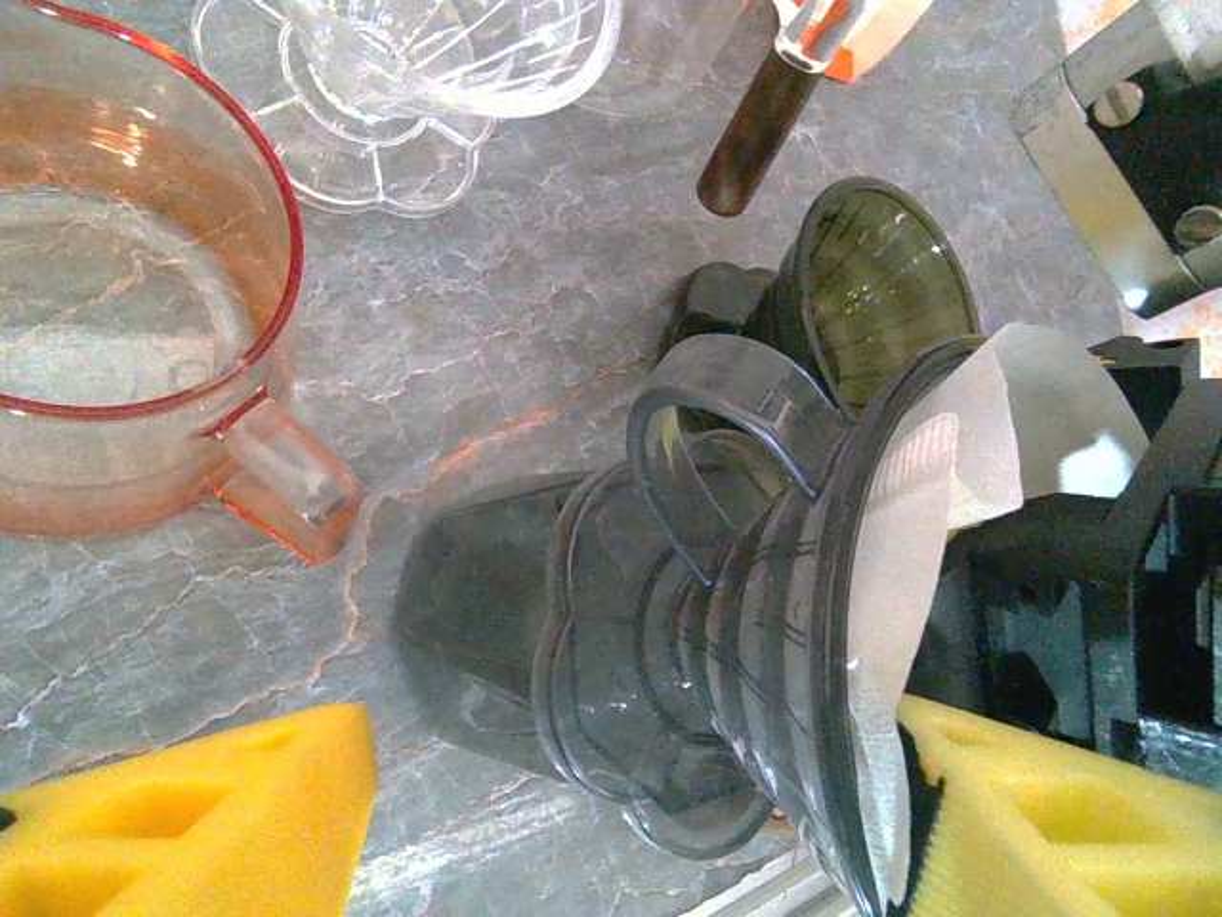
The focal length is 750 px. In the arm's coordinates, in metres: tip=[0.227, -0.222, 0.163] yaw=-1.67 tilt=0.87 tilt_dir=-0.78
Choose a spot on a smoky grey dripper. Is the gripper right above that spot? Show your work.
Smoky grey dripper: at (726, 650)
Spot straight below the gripper: (301, 665)
Error right in the picture ≈ 0.032 m
Error up in the picture ≈ 0.008 m
Picture right, in the arm's axes = (cos(yaw), sin(yaw)) = (cos(-1.67), sin(-1.67)) = (-0.099, -0.995)
Picture up, in the arm's axes = (-sin(yaw), cos(yaw)) = (0.995, -0.099)
Move = error right × picture right + error up × picture up = 0.032 × (-0.099, -0.995) + 0.008 × (0.995, -0.099) = (0.005, -0.033) m
New position = tip + move = (0.227, -0.222) + (0.005, -0.033) = (0.232, -0.255) m
Distance to move = √(0.005² + (-0.033)²) = 0.033 m
Lined up (within 0.02 m)? 0.033 ≥ 0.02, so no
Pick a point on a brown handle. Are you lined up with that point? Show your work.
Brown handle: at (755, 134)
Spot straight below the gripper: (301, 665)
Error right in the picture ≈ 0.129 m
Error up in the picture ≈ 0.181 m
Picture right, in the arm's axes = (cos(yaw), sin(yaw)) = (cos(-1.67), sin(-1.67)) = (-0.099, -0.995)
Picture up, in the arm's axes = (-sin(yaw), cos(yaw)) = (0.995, -0.099)
Move = error right × picture right + error up × picture up = 0.129 × (-0.099, -0.995) + 0.181 × (0.995, -0.099) = (0.167, -0.146) m
New position = tip + move = (0.227, -0.222) + (0.167, -0.146) = (0.394, -0.368) m
Distance to move = √(0.167² + (-0.146)²) = 0.222 m
Lined up (within 0.02 m)? 0.222 ≥ 0.02, so no
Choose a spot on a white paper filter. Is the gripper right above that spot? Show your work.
White paper filter: at (993, 430)
Spot straight below the gripper: (301, 665)
Error right in the picture ≈ 0.036 m
Error up in the picture ≈ 0.037 m
Picture right, in the arm's axes = (cos(yaw), sin(yaw)) = (cos(-1.67), sin(-1.67)) = (-0.099, -0.995)
Picture up, in the arm's axes = (-sin(yaw), cos(yaw)) = (0.995, -0.099)
Move = error right × picture right + error up × picture up = 0.036 × (-0.099, -0.995) + 0.037 × (0.995, -0.099) = (0.033, -0.039) m
New position = tip + move = (0.227, -0.222) + (0.033, -0.039) = (0.260, -0.261) m
Distance to move = √(0.033² + (-0.039)²) = 0.051 m
Lined up (within 0.02 m)? 0.051 ≥ 0.02, so no
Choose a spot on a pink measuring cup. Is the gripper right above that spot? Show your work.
Pink measuring cup: at (134, 287)
Spot straight below the gripper: (301, 665)
Error right in the picture ≈ -0.052 m
Error up in the picture ≈ 0.104 m
Picture right, in the arm's axes = (cos(yaw), sin(yaw)) = (cos(-1.67), sin(-1.67)) = (-0.099, -0.995)
Picture up, in the arm's axes = (-sin(yaw), cos(yaw)) = (0.995, -0.099)
Move = error right × picture right + error up × picture up = -0.052 × (-0.099, -0.995) + 0.104 × (0.995, -0.099) = (0.109, 0.041) m
New position = tip + move = (0.227, -0.222) + (0.109, 0.041) = (0.336, -0.181) m
Distance to move = √(0.109² + 0.041²) = 0.116 m
Lined up (within 0.02 m)? 0.116 ≥ 0.02, so no
